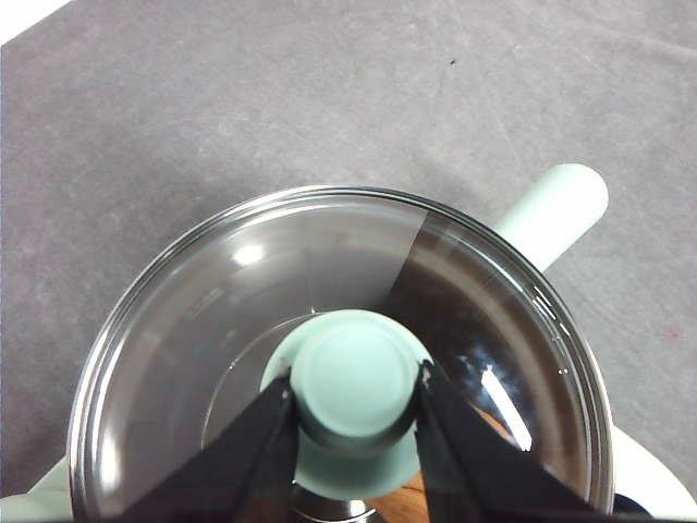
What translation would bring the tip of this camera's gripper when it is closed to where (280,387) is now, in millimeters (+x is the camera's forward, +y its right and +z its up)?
(-17, -17, 3)

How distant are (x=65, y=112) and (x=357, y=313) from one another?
1.161 ft

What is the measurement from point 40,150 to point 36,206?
0.152 feet

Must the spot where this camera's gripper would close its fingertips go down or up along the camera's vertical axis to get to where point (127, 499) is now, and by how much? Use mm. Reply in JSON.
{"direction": "down", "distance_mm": 41}

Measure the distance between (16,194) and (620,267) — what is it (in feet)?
1.38

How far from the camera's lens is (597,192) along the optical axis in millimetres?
222

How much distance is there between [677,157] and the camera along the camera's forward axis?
37.5 cm

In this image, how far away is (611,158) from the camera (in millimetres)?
373

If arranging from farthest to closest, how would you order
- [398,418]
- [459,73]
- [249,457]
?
1. [459,73]
2. [398,418]
3. [249,457]

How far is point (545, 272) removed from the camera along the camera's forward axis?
1.100 feet

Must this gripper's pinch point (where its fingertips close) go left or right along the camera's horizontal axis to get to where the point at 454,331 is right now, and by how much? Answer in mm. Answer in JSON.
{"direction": "right", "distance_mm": 35}

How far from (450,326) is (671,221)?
260mm

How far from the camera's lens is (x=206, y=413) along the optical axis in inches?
6.81

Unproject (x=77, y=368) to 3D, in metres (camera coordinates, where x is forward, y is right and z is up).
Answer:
(0.301, -0.169, -0.065)

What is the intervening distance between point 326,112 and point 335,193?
211 millimetres

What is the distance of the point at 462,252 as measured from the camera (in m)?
0.18

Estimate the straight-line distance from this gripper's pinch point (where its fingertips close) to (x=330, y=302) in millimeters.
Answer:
73

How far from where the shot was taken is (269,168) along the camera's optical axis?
1.173 ft

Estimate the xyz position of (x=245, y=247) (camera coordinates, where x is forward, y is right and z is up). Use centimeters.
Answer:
(18.1, -4.1, 0.5)

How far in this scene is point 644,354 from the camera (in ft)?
1.03

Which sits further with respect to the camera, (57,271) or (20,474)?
(57,271)

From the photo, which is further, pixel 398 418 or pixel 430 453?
pixel 398 418

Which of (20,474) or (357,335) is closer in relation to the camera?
(357,335)

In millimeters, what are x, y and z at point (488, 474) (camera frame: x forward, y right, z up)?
(75, 20, -32)

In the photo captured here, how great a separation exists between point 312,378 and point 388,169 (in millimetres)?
268

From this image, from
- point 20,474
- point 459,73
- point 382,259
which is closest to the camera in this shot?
point 382,259

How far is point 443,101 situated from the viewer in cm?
38.7
